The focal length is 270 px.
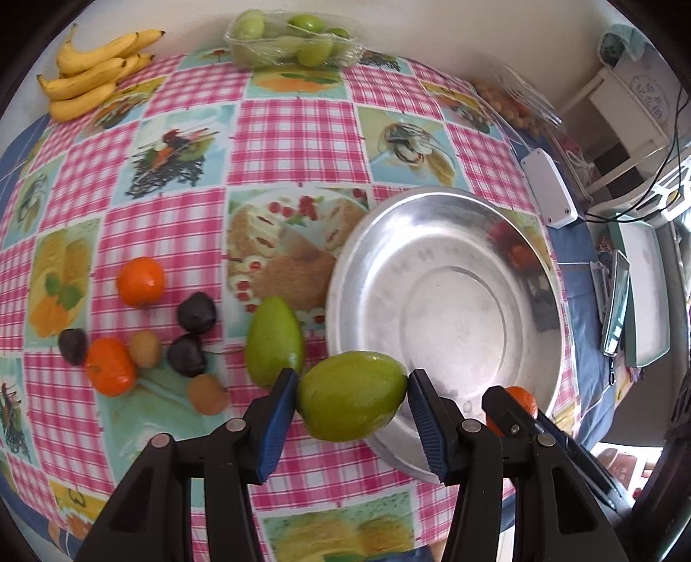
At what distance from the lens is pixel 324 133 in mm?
215

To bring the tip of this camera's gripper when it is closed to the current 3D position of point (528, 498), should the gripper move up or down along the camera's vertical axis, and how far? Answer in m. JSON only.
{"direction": "down", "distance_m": 0.023}

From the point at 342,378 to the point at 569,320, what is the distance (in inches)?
12.64

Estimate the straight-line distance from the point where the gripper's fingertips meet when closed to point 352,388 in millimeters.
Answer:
31

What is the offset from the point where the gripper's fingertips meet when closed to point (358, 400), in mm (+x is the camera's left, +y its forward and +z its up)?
(-4, -31, -3)

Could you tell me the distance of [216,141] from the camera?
0.613ft

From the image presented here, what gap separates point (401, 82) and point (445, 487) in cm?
47.6

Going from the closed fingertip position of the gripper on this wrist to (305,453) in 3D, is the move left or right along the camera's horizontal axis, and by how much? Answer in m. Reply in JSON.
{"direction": "left", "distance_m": 0.029}

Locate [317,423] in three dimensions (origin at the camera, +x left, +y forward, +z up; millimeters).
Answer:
(14, 101, -49)

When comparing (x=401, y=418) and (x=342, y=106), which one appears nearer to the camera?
(x=401, y=418)

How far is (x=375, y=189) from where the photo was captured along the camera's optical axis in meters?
0.21

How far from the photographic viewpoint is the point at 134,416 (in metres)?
0.13

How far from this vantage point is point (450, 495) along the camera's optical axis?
0.17 metres

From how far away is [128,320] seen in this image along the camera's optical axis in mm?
143

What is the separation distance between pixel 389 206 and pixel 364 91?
200 mm

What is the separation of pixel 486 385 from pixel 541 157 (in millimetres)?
323

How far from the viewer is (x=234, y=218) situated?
0.583ft

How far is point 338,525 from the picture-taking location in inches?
5.72

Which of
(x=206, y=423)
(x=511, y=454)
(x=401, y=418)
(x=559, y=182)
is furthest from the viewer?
(x=559, y=182)

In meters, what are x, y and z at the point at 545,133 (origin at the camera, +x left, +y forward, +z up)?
(-0.446, 0.387, 0.392)

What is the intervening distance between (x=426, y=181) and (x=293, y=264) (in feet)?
0.51

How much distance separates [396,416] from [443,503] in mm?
97

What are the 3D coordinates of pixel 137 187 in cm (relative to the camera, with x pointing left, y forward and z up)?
(18.7, 16.1, 10.4)

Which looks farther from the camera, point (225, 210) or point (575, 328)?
point (575, 328)

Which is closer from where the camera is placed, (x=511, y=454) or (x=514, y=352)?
(x=511, y=454)

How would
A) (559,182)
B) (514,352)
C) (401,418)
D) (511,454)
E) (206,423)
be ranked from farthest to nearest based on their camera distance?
(559,182) → (514,352) → (401,418) → (206,423) → (511,454)

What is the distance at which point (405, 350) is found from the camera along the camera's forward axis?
0.19 metres
